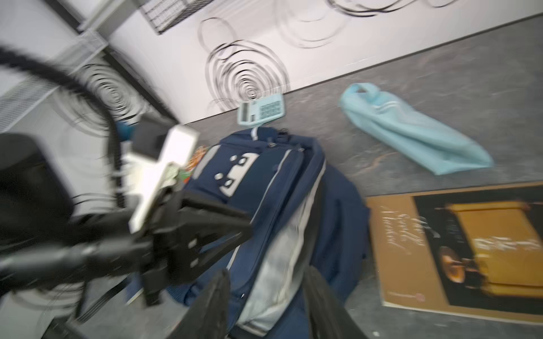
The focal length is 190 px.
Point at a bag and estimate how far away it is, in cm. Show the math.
Location: (436, 146)
Opposite edges: (403, 153), (425, 115)
Size in pixels = sqrt((425 - 403)^2 + (153 - 115)^2) = 44 px
True size: about 7.1 cm
Distance from the camera = focal length * true size / size in pixels = 190 * 7.1 / 44 = 30.7 cm
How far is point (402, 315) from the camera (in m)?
0.237
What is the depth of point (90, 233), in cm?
16.0
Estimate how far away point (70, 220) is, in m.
0.156
